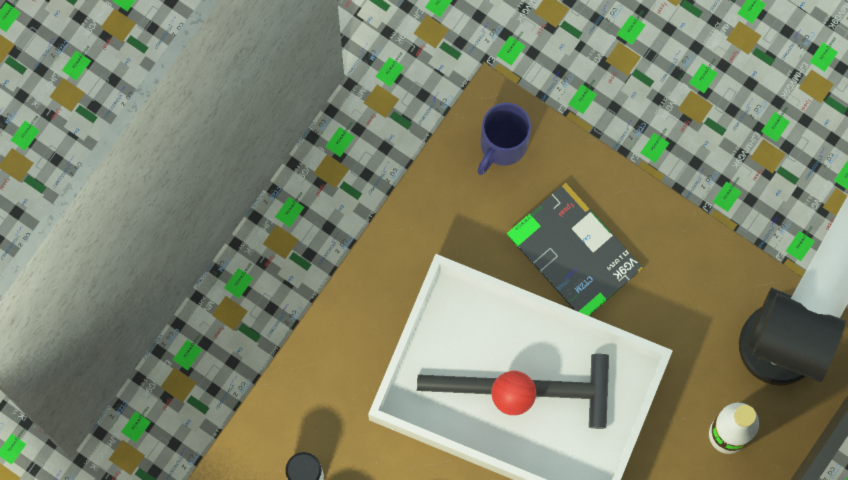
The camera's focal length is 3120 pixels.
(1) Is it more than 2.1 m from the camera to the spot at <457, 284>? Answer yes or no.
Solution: Yes
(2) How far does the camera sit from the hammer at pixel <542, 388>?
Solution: 4.7 m
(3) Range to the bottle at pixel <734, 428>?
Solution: 4.5 m
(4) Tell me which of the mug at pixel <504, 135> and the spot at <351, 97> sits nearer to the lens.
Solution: The mug at pixel <504, 135>
